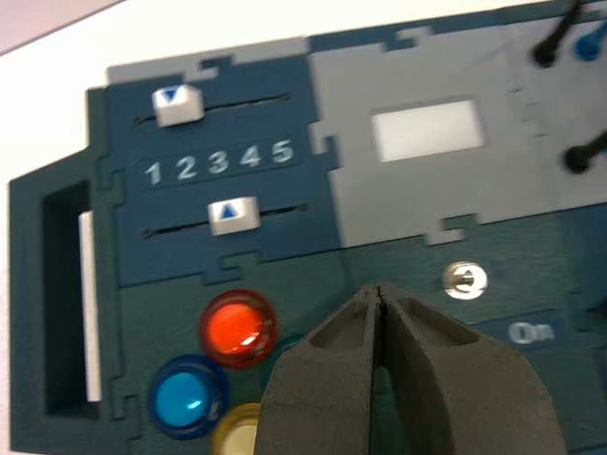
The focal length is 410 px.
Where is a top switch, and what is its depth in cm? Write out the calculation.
Pixel: (465, 279)
Edges: (442, 281), (487, 281)
Span in the image = 487 - 442 = 45 px
Real span ≈ 2.0 cm
Distance = focal length · real span / span in the image = 410 · 2.0 / 45 = 18.2 cm
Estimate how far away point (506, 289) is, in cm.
17.9
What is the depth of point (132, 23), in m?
0.21
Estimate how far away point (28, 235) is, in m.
0.18
